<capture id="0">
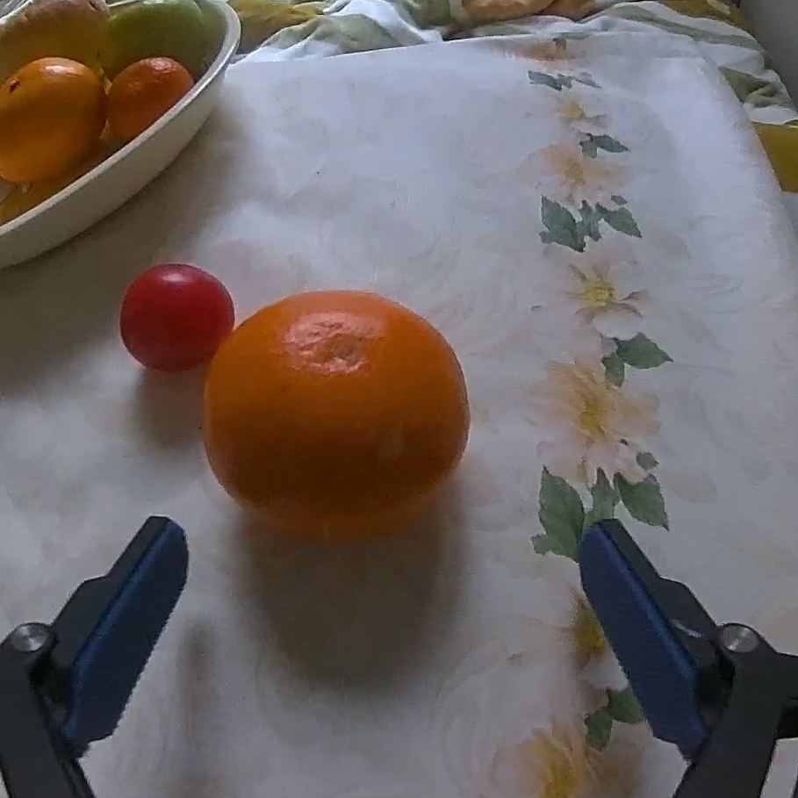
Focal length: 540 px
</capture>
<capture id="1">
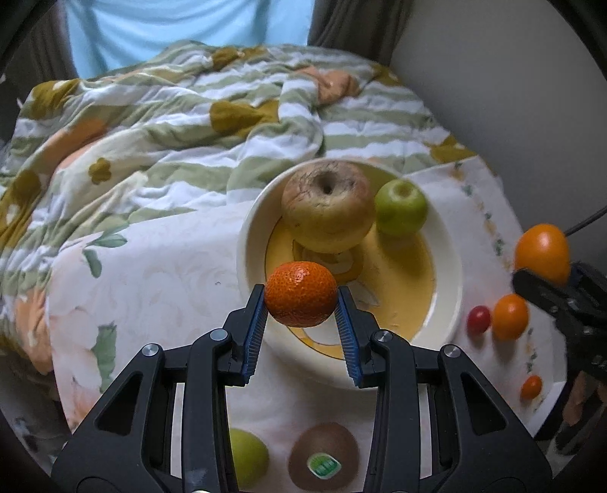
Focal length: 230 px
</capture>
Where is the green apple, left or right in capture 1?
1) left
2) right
2
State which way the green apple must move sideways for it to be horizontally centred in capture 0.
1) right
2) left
1
